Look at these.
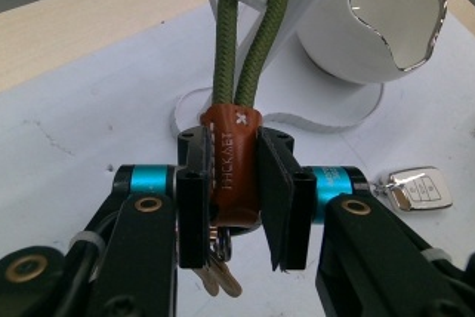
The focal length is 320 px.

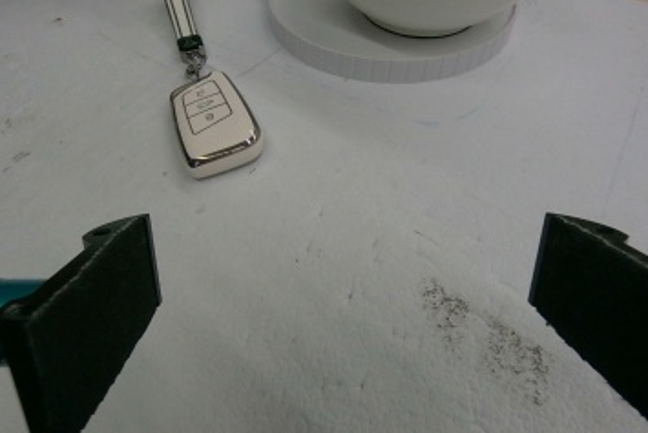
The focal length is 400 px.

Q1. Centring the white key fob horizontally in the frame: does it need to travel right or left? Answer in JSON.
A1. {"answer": "right"}

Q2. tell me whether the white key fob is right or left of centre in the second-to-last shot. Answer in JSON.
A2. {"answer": "right"}

